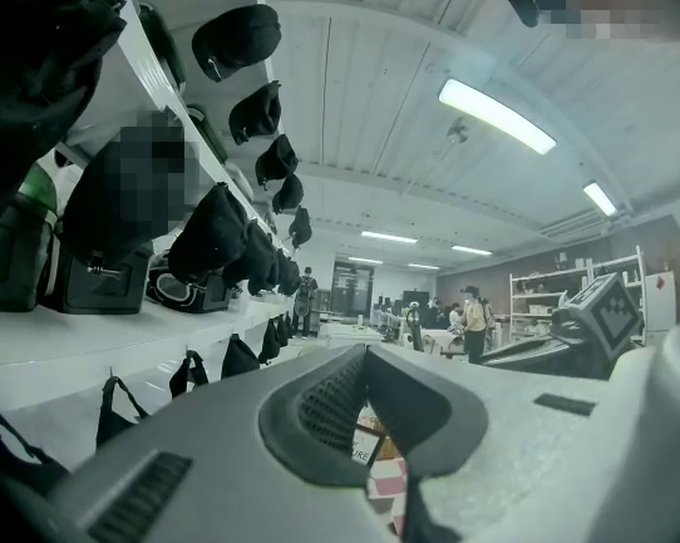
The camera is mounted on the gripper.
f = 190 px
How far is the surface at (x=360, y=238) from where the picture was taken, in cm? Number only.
450.9

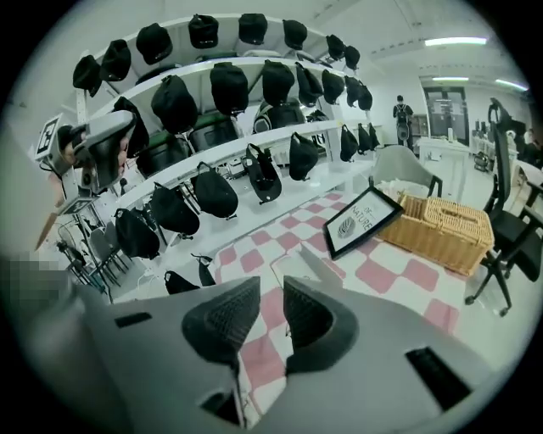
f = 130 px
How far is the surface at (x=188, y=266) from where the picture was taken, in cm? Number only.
52.1

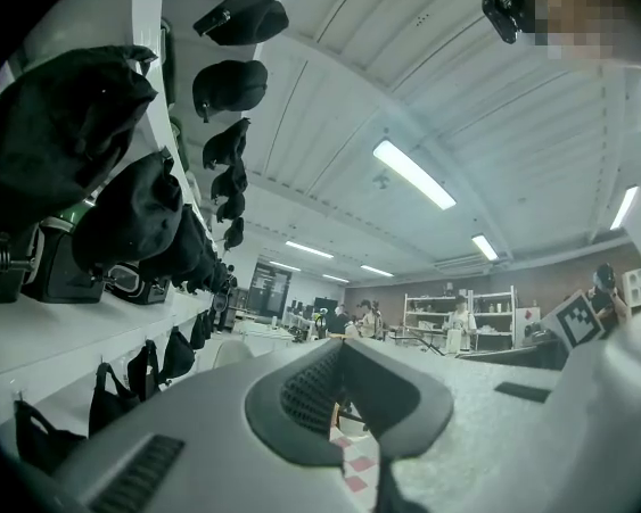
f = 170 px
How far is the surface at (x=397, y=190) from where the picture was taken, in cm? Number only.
213.7

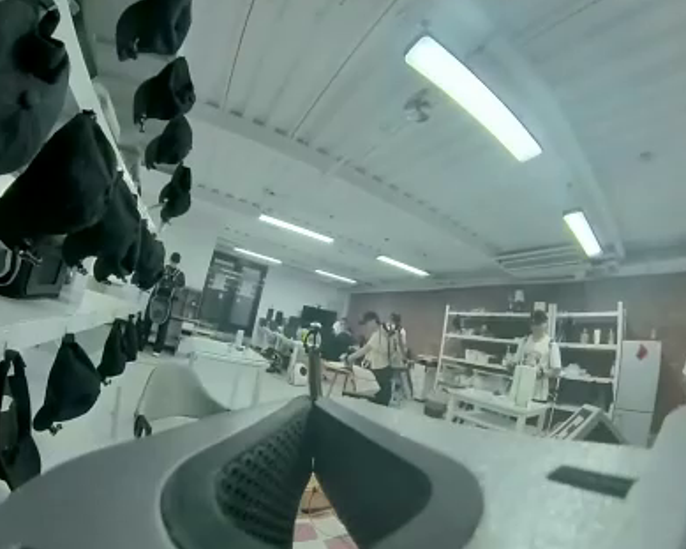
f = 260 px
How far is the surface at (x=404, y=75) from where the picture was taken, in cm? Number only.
159.5

